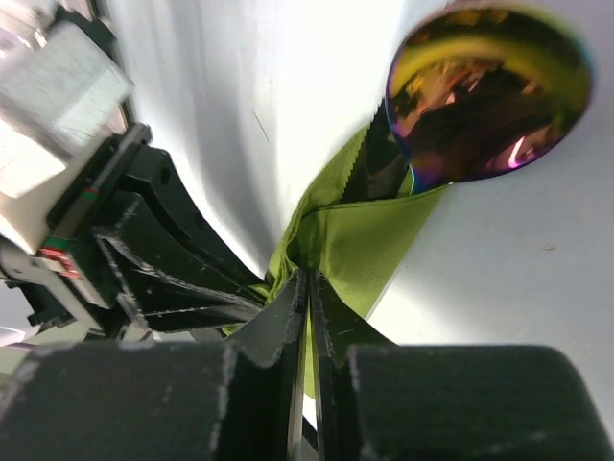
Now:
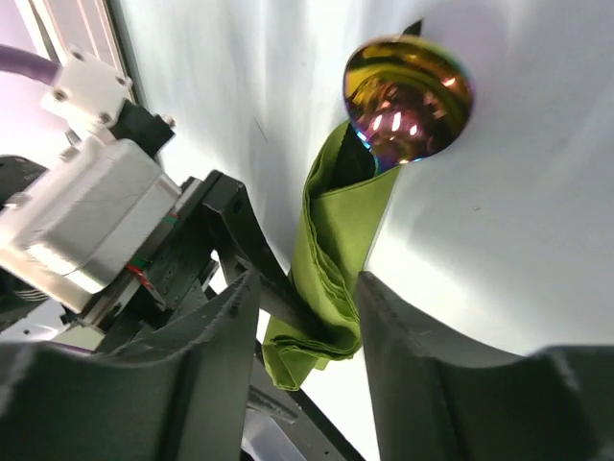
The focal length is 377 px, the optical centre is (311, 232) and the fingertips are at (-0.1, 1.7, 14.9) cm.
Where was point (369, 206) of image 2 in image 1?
[391, 232]
